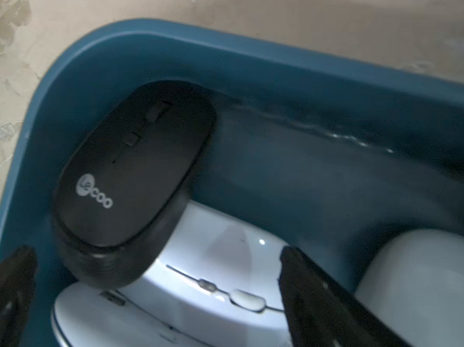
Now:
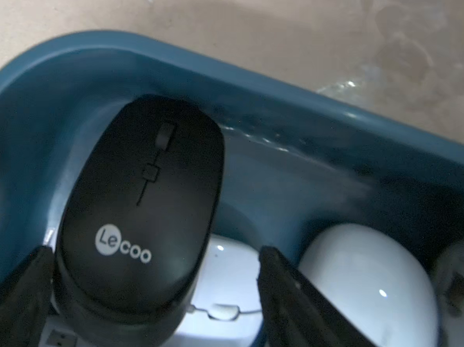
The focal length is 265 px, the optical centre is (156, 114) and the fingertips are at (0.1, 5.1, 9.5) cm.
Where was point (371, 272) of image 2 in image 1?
[462, 292]
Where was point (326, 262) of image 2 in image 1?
[394, 273]
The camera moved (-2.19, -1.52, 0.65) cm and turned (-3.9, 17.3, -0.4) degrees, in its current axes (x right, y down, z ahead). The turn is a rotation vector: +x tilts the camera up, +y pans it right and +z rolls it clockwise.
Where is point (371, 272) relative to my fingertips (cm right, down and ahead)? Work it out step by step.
Same point in image 1: (462, 292)
Lens distortion: small
With the camera's turn undone = (462, 292) rotated by (3.9, -17.3, 0.4) degrees = (313, 232)
Disparity in x = 313 - 371 = -58 px
Pixels from centre = 313 - 156 = 157 px
Depth = (focal length * move right - pixels from centre * move ahead) / disparity = (265 * (-2.19) - 157 * 0.65) / (-58) = (-580.35 - 102.05) / (-58) = -682.4 / (-58) = 11.8 cm
Right of the camera ≈ 9.6 cm
Down from the camera ≈ 6.6 cm
Offset = (right, down, depth) - fingertips = (9.6, 6.6, 11.8) - (0.1, 5.1, 9.5) = (9.5, 1.5, 2.3) cm
Would the fingertips close on that exact spot? no
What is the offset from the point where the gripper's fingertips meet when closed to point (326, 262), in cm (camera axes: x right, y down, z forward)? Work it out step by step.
Same point in image 1: (394, 273)
Lens distortion: small
With the camera's turn undone = (394, 273) rotated by (3.9, -17.3, 0.4) degrees = (272, 225)
Disparity in x = 272 - 326 = -54 px
Pixels from centre = 272 - 156 = 116 px
Depth = (focal length * move right - pixels from centre * move ahead) / disparity = (265 * (-2.19) - 116 * 0.65) / (-54) = (-580.35 - 75.4) / (-54) = -655.75 / (-54) = 12.1 cm
Right of the camera ≈ 7.8 cm
Down from the camera ≈ 6.4 cm
Offset = (right, down, depth) - fingertips = (7.8, 6.4, 12.1) - (0.1, 5.1, 9.5) = (7.7, 1.3, 2.6) cm
Would the fingertips close on that exact spot? no
